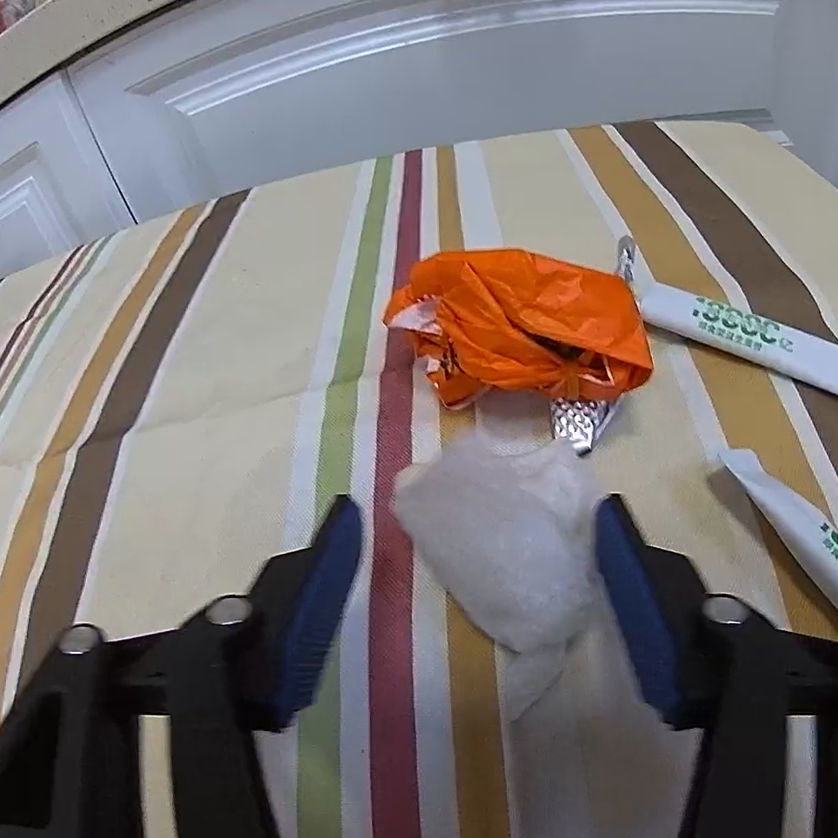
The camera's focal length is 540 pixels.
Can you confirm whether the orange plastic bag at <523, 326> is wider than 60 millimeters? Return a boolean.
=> False
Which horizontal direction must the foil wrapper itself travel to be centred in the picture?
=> Left
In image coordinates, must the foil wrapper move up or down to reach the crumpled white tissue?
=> Down
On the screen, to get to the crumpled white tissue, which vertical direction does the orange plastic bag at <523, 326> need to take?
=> Down
